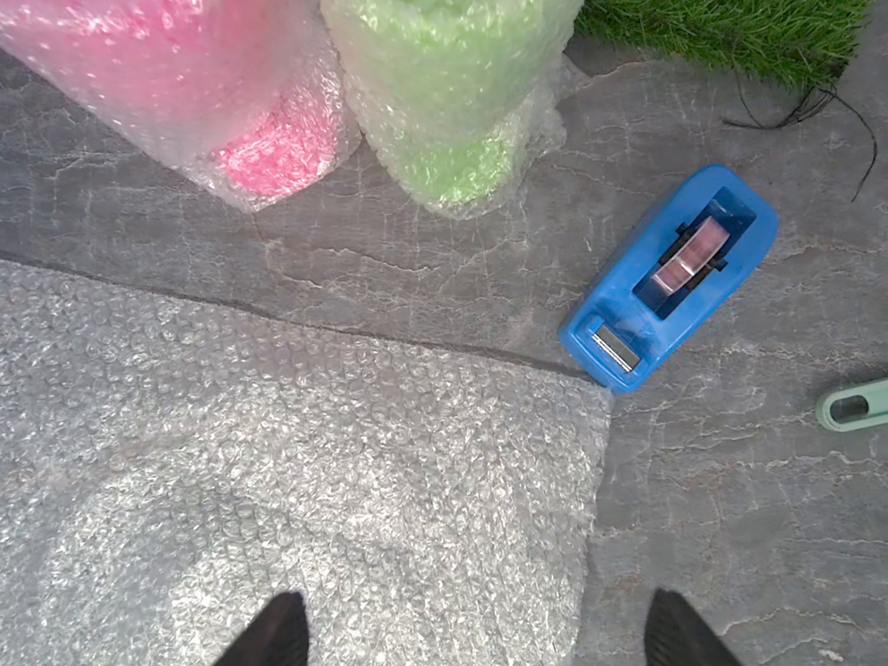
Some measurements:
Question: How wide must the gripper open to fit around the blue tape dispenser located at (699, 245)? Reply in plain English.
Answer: The estimated width of the blue tape dispenser located at (699, 245) is 5.6 cm.

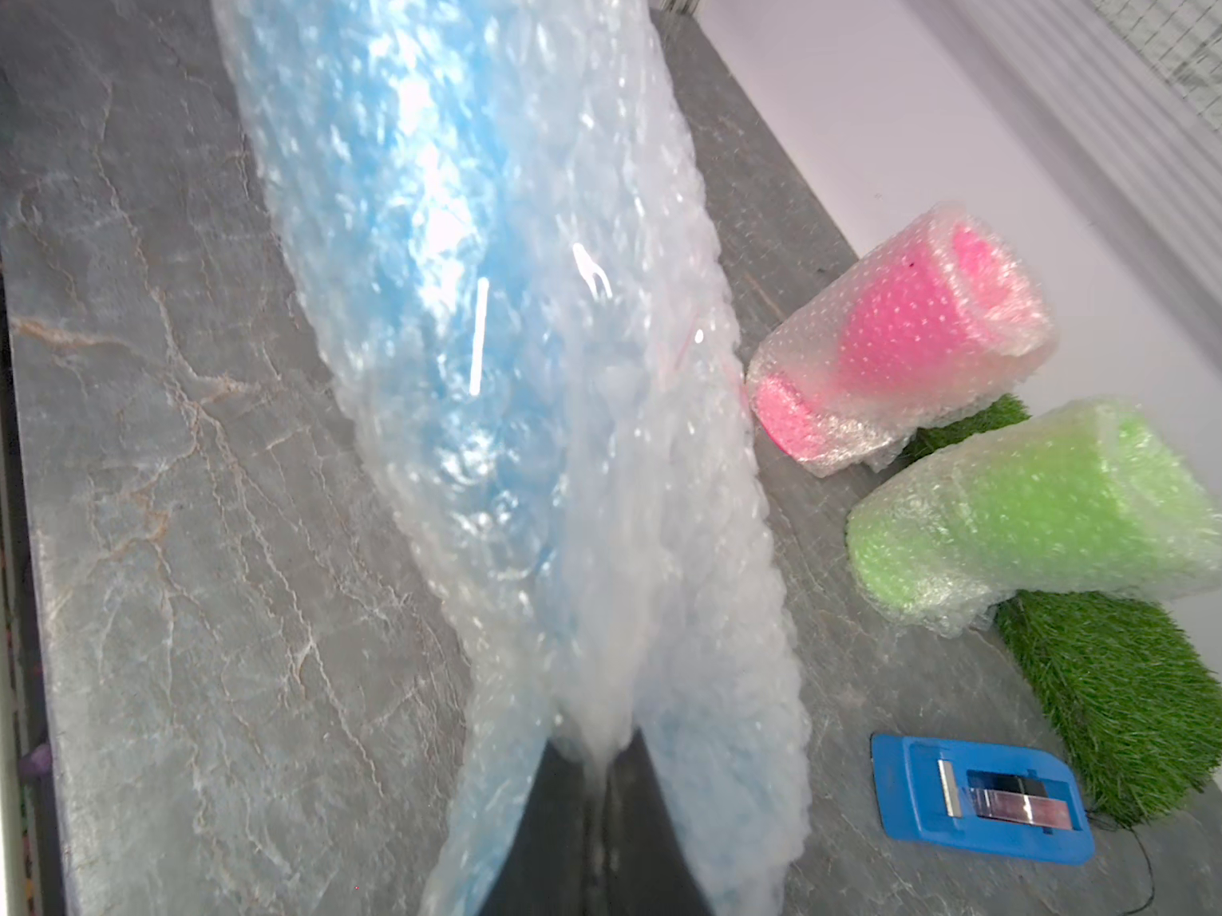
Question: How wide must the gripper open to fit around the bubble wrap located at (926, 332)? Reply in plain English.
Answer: The estimated width of the bubble wrap located at (926, 332) is 11.2 cm.

